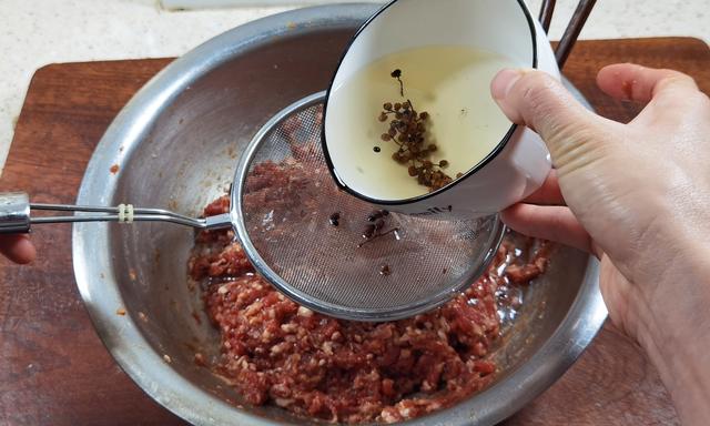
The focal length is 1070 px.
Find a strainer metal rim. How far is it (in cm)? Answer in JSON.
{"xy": [303, 295], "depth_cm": 56.5}
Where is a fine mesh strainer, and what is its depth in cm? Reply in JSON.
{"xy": [338, 229], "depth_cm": 59.2}
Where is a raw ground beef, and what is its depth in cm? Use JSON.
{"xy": [352, 350], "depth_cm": 56.7}
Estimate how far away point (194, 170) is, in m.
0.648
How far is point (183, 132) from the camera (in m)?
0.631
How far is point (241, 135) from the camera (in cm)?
66.7
